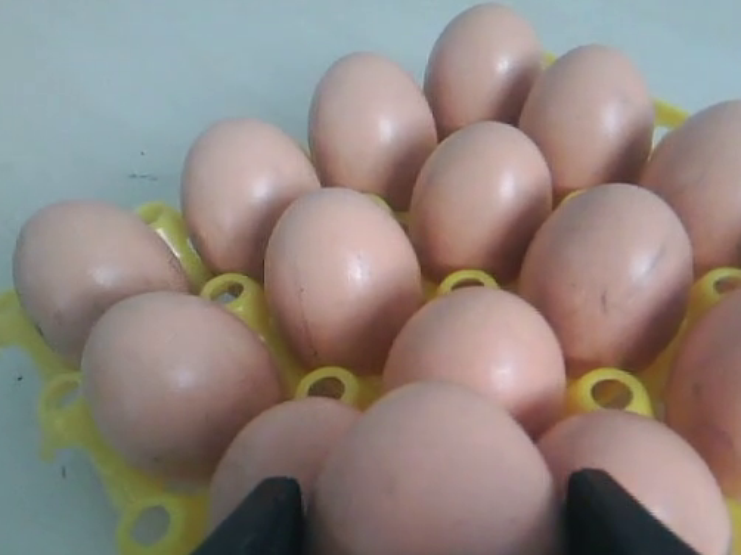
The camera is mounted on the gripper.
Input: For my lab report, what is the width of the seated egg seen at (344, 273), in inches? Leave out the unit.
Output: 1.6
